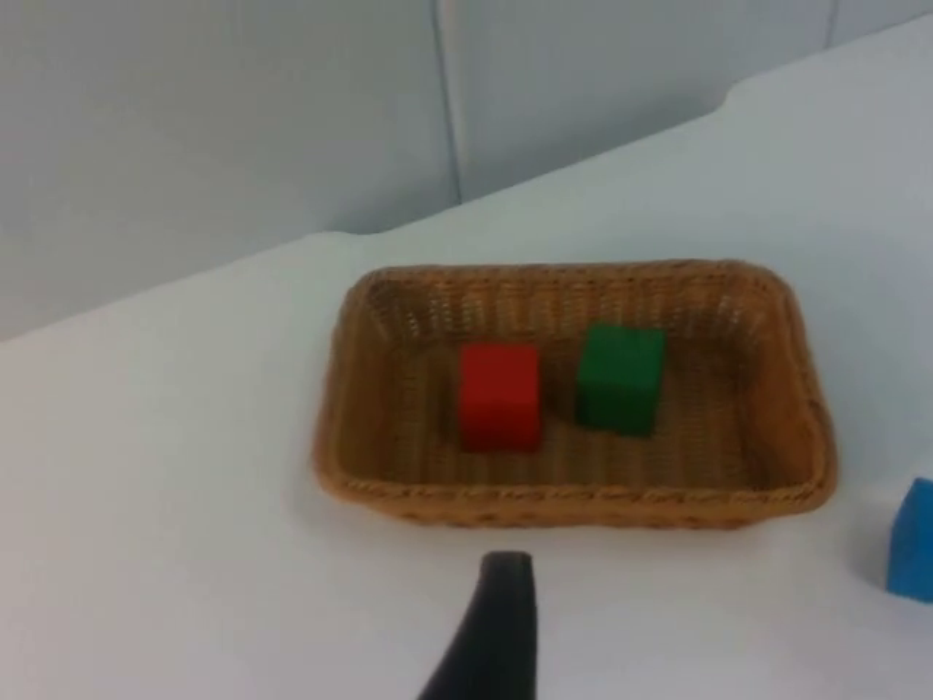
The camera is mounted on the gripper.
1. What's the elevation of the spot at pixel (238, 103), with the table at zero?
13.3 cm
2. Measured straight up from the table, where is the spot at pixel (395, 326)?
3.4 cm
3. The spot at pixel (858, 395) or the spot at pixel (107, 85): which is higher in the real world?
The spot at pixel (107, 85)
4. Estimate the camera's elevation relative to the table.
47.4 cm
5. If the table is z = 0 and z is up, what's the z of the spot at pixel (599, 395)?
4.8 cm
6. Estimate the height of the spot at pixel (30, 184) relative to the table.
12.1 cm
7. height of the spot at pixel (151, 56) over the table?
18.4 cm
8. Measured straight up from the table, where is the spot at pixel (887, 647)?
0.0 cm
